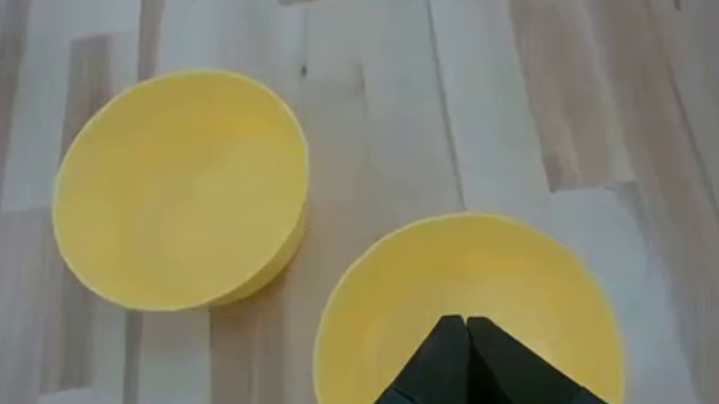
- distance from camera to the spot at pixel (79, 319) (millimeters): 296
- distance between the spot at pixel (46, 368) and the spot at pixel (332, 153) (millimeters): 180
- viewer distance to the spot at pixel (381, 370) (millimeters): 254
- depth at the spot at pixel (233, 129) (millimeters): 307
- closest to lens, the spot at pixel (672, 340) or the spot at pixel (332, 153): spot at pixel (672, 340)
- the spot at pixel (459, 156) depth (from camera) (millimeters): 296
